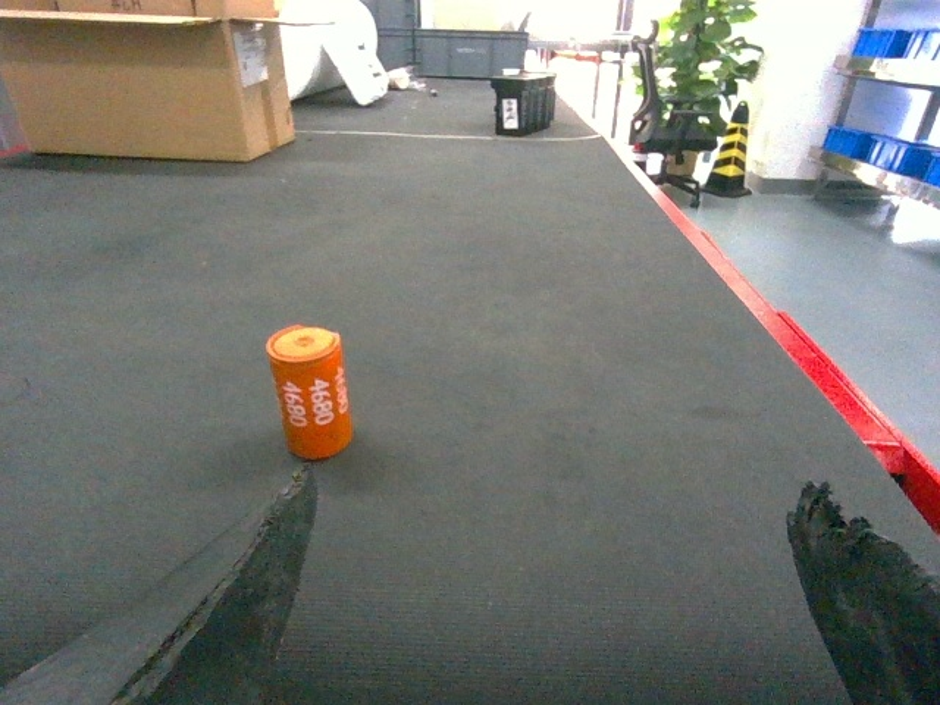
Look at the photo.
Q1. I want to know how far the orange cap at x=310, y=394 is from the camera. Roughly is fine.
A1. 36 centimeters.

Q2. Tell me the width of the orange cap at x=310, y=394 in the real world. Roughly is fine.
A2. Probably around 4 centimeters.

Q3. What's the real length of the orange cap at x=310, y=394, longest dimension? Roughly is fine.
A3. Around 9 centimeters, longest side.

